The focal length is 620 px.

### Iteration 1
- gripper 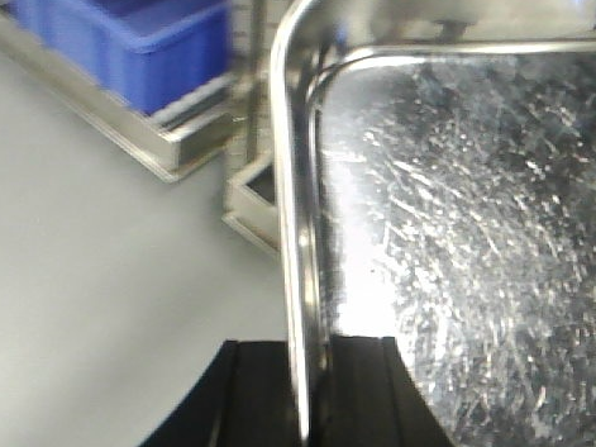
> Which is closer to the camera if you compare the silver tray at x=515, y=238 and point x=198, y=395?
point x=198, y=395
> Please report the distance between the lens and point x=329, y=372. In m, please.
about 0.103 m
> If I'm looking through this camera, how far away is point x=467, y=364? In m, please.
about 0.147 m

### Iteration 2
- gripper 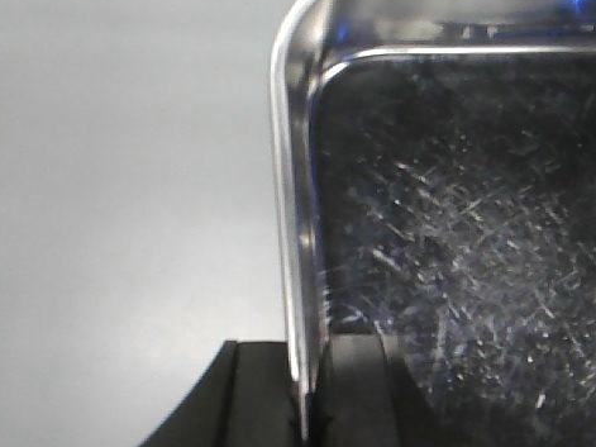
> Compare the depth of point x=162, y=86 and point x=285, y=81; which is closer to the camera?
point x=285, y=81
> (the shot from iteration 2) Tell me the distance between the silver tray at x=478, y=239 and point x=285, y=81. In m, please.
about 0.062 m
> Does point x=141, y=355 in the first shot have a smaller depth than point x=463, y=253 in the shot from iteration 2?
no
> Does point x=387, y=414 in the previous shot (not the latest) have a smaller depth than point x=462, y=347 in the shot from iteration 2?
yes
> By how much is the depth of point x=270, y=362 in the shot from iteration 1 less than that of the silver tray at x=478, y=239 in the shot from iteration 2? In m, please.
0.051 m
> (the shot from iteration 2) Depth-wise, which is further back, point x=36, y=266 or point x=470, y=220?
point x=36, y=266
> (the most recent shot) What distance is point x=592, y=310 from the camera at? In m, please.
about 0.155 m
